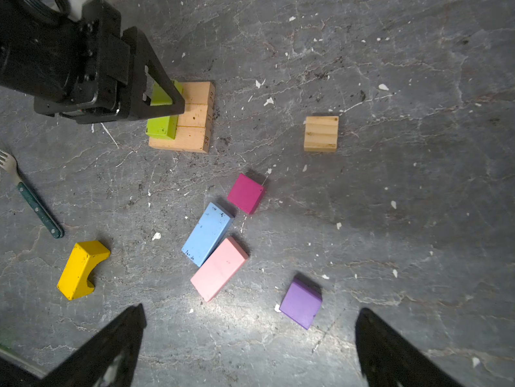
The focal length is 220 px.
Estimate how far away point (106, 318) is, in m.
0.27
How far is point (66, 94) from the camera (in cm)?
15.6
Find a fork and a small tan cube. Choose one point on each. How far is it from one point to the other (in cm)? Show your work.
Fork: pixel (18, 186), depth ≈ 33.1 cm
Small tan cube: pixel (321, 132), depth ≈ 20.7 cm
Offset across the image ≈ 42.4 cm
Depth offset = 33.1 - 20.7 = 12.4 cm
Straight-line distance = sqrt(offset across the image^2 + depth offset^2) = sqrt(42.4^2 + 12.4^2) = 44.2 cm
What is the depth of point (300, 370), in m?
0.21
